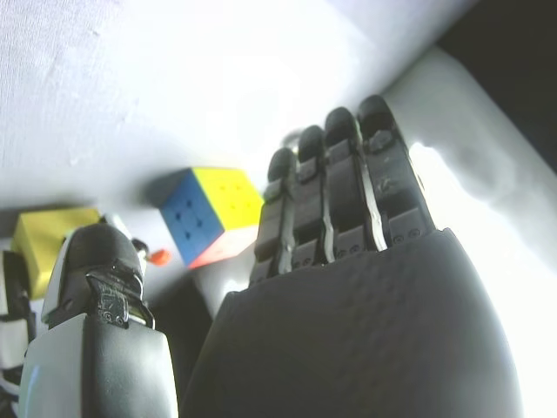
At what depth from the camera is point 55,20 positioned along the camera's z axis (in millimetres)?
148

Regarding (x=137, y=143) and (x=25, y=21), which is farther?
(x=137, y=143)

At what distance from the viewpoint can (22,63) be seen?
155mm

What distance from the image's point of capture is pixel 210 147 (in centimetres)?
32.1

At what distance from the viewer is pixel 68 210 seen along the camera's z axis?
0.27 meters

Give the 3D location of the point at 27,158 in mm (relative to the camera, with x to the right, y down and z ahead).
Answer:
(-201, -47, 208)

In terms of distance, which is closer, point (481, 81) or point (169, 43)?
point (169, 43)

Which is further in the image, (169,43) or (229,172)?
(229,172)

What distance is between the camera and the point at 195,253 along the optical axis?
34.3 cm

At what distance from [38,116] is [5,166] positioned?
53 mm

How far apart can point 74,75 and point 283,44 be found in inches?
6.45

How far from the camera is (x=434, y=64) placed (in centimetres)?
45.3

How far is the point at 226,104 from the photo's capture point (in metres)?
0.28

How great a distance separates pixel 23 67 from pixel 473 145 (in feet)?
1.76

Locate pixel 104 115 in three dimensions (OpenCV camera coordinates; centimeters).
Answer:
(-14.6, -8.1, 21.5)

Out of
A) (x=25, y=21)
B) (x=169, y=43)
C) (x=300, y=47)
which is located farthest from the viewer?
(x=300, y=47)

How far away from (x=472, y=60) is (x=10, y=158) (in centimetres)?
58.0

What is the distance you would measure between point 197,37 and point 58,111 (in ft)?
0.35

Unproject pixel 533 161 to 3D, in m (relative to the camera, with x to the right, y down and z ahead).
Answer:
(0.362, -0.094, 0.436)

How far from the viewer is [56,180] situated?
241 mm

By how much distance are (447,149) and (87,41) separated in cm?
48.6

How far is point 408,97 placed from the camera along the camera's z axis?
18.78 inches

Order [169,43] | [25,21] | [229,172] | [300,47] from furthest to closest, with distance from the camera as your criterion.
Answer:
[229,172], [300,47], [169,43], [25,21]
